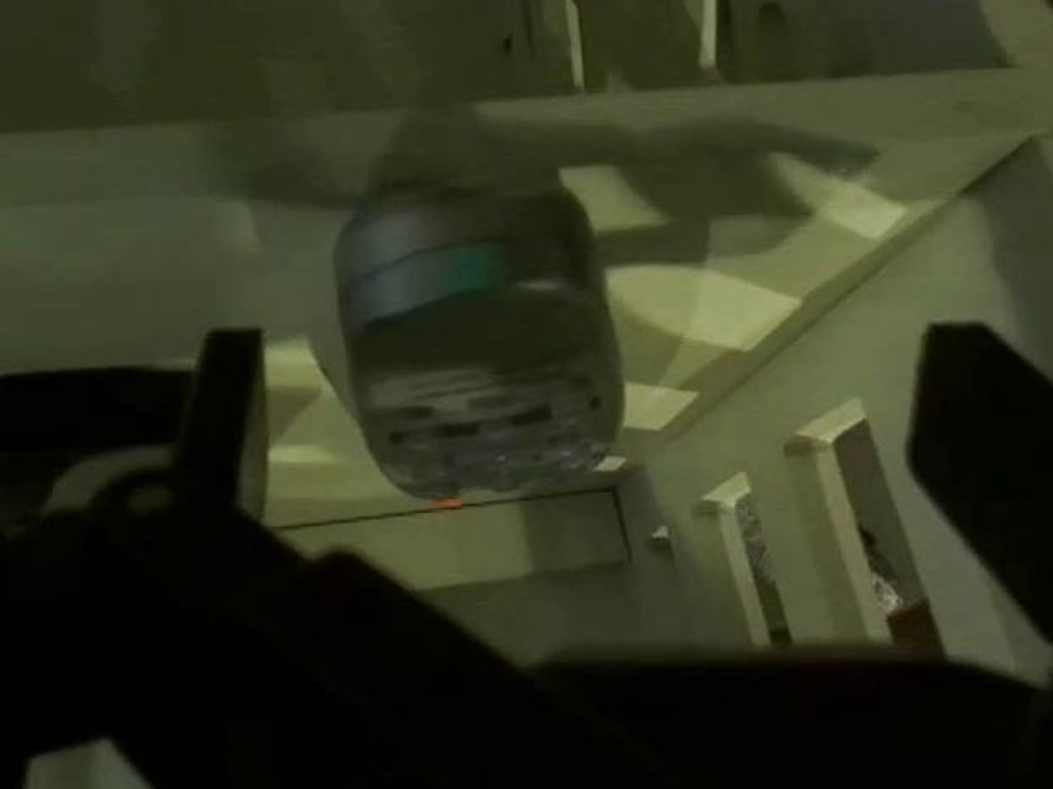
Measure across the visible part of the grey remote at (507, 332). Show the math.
Physical size ≈ 3.8 cm
Opposite edges: (342, 350), (612, 321)
Apparent size = sqrt((612 - 342)^2 + (350 - 321)^2) = 272 px
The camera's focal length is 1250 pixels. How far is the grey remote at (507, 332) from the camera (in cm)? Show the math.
Depth = focal length * physical size / apparent size = 1250 * 3.8 / 272 = 17.5 cm
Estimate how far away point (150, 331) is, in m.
0.211
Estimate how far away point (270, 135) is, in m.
0.174
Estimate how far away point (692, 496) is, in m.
0.333
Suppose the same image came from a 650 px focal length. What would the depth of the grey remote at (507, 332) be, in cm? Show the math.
Depth = focal length * physical size / apparent size = 650 * 3.8 / 272 = 9.1 cm
